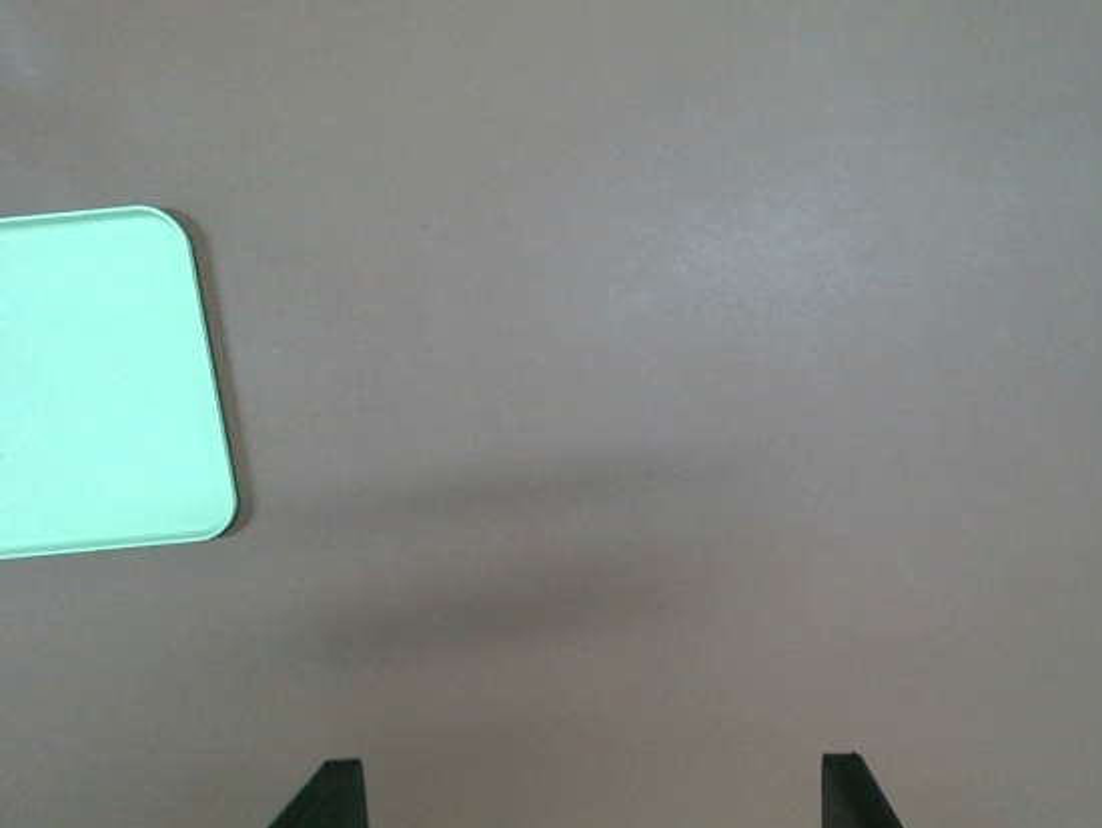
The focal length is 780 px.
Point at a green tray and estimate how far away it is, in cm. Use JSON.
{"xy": [113, 440], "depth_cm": 62.7}
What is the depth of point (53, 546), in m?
0.645
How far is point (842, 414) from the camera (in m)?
0.614
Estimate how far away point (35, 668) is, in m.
0.666
